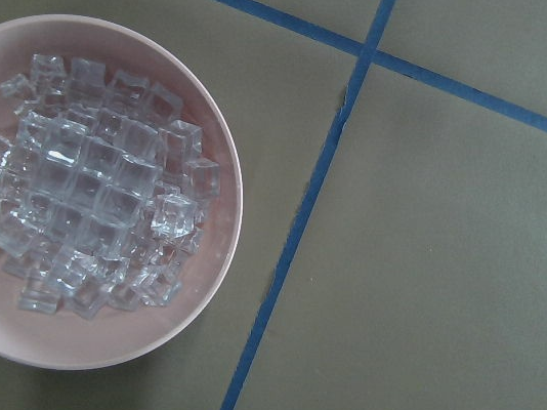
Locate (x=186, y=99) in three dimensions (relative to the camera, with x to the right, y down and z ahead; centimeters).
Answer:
(-5.5, -6.7, 30.2)

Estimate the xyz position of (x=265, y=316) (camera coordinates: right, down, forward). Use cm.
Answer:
(-0.6, 8.8, 37.3)

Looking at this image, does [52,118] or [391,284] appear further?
[391,284]

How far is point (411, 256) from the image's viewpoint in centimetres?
37.6

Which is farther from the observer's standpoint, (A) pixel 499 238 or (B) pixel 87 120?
(A) pixel 499 238

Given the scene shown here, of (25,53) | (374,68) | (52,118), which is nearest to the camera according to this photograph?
(25,53)

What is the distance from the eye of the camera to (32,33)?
0.878 ft

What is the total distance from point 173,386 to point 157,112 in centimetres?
21.6

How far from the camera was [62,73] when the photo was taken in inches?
11.83

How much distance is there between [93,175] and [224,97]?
4.52 inches

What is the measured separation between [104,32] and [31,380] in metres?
0.276

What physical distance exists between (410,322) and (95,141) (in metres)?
0.272

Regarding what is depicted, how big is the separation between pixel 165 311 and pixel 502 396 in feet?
0.925

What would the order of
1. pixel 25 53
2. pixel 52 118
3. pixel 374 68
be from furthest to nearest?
pixel 374 68 > pixel 52 118 > pixel 25 53

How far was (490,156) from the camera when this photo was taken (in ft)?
1.223

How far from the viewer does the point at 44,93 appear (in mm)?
304

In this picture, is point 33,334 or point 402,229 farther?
point 402,229

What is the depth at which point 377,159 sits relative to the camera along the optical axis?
368 millimetres

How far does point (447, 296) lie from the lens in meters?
0.380

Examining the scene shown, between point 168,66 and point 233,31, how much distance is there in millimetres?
101

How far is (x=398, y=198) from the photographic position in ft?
1.220

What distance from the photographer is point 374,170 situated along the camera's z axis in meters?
0.369

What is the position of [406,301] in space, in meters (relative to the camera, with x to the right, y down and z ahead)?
(0.105, 0.077, 0.379)
